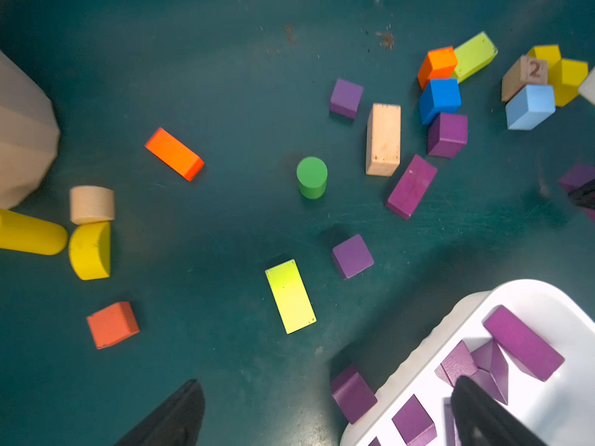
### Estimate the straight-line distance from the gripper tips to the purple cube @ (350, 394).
0.14 metres

